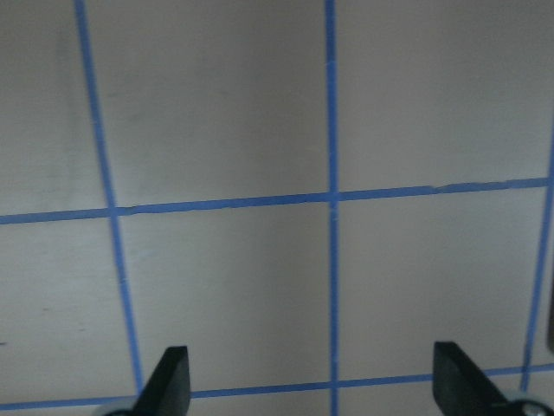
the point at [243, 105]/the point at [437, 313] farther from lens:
the point at [437, 313]
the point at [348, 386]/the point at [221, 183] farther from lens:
the point at [348, 386]
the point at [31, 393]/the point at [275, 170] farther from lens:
the point at [31, 393]
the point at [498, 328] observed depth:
48.9cm
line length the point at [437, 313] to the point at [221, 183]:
29.9cm
